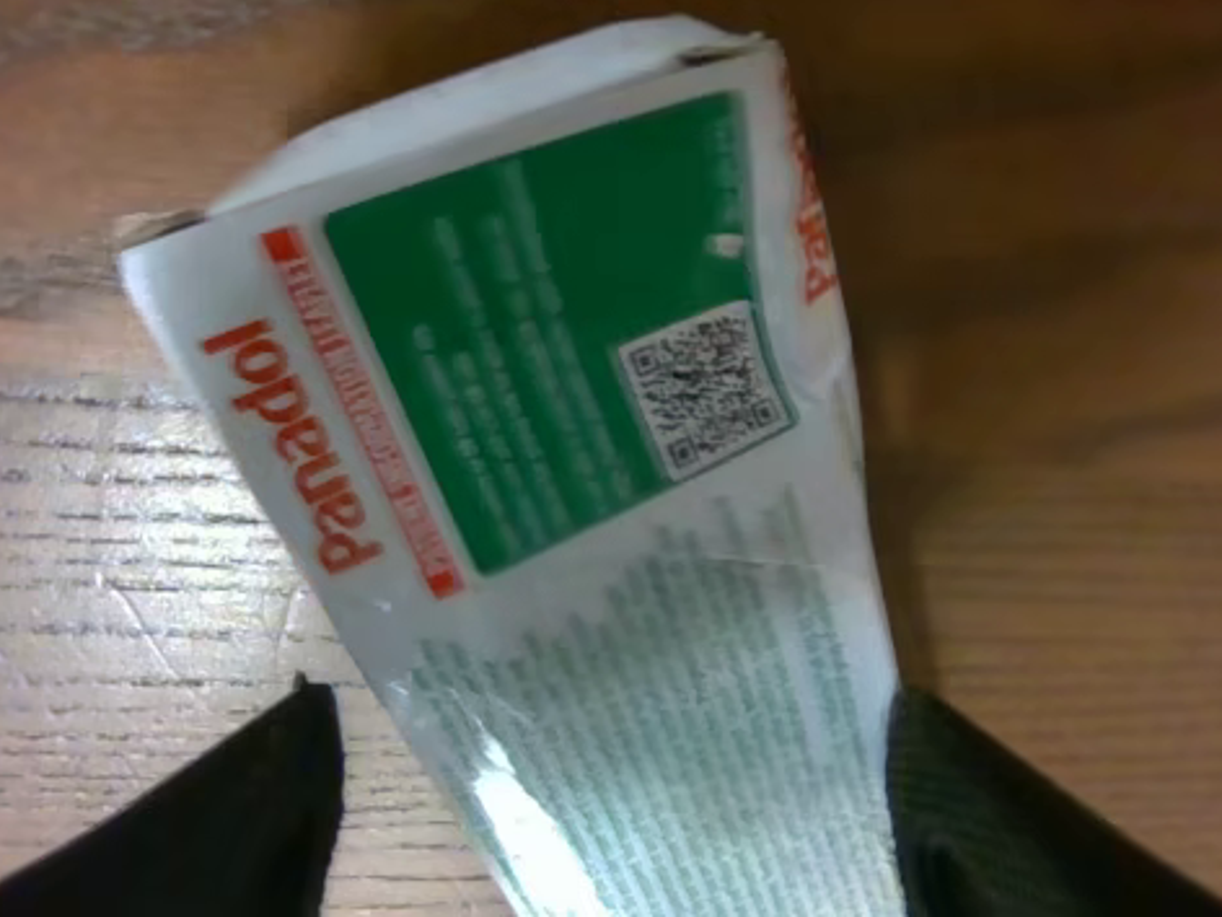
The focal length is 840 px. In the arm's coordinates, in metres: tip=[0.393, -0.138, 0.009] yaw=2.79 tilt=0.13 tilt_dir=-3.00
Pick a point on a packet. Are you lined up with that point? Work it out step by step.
Packet: pixel (495, 312)
Spot straight below the gripper: (609, 755)
Gap right in the image ≈ -0.011 m
Gap up in the image ≈ 0.053 m
Image right, in the arm's axes = (cos(yaw), sin(yaw)) = (cos(2.79), sin(2.79)) = (-0.939, 0.344)
Image up, in the arm's axes = (-sin(yaw), cos(yaw)) = (-0.344, -0.939)
Move = gap right × image right + gap up × image up = -0.011 × (-0.939, 0.344) + 0.053 × (-0.344, -0.939) = (-0.008, -0.054) m
Target = tip + move = (0.393, -0.138) + (-0.008, -0.054) = (0.385, -0.192) m
Distance to move = √((-0.008)² + (-0.054)²) = 0.055 m
Lined up (within 0.02 m)? 0.055 ≥ 0.02, so no
